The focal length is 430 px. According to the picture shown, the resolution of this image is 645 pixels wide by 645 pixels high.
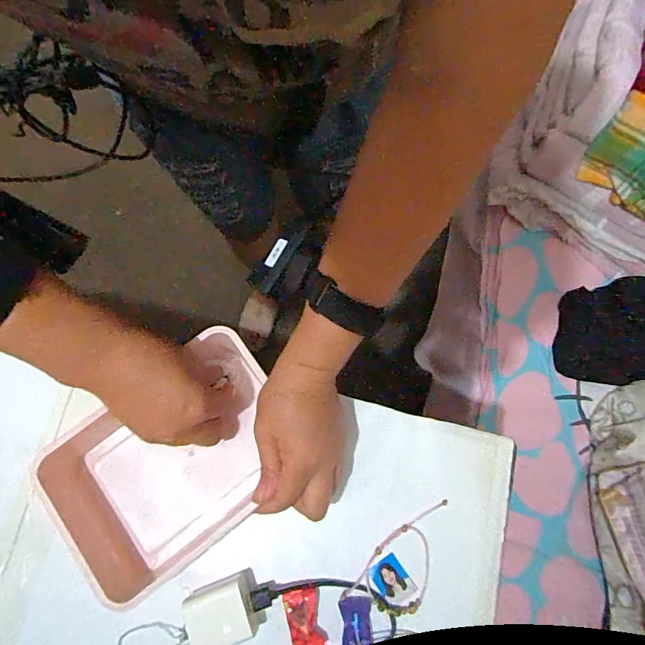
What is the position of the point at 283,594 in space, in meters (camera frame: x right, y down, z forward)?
(-0.033, 0.233, 0.364)

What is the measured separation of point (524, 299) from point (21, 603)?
78.0 cm

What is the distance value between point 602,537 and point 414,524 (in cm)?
41.4

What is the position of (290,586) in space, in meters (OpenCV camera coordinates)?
(-0.027, 0.228, 0.367)

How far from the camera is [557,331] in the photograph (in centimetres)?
73.7

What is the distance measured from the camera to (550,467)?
67.0 centimetres

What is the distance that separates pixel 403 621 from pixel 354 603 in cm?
4.3

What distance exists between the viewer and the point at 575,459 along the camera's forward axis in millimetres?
668

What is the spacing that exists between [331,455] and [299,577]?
12.7 cm

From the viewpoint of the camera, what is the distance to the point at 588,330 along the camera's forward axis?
72.7 centimetres

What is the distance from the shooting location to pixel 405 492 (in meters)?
0.388

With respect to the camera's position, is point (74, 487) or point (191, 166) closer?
point (191, 166)

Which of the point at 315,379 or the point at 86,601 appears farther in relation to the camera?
the point at 86,601

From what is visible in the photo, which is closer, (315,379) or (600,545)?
(315,379)

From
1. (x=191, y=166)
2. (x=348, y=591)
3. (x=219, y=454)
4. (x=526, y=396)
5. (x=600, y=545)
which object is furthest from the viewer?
(x=526, y=396)

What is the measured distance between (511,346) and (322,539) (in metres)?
0.509

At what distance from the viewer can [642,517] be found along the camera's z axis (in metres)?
0.538

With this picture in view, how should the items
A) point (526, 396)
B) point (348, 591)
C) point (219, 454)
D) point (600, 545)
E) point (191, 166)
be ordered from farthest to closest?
1. point (526, 396)
2. point (600, 545)
3. point (219, 454)
4. point (348, 591)
5. point (191, 166)

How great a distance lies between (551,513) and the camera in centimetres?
64.6

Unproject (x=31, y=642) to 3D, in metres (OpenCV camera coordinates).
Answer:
(-0.253, 0.278, 0.370)

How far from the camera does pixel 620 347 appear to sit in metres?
0.709

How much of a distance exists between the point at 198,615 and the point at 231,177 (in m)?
0.348

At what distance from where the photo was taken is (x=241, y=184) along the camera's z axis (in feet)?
1.053
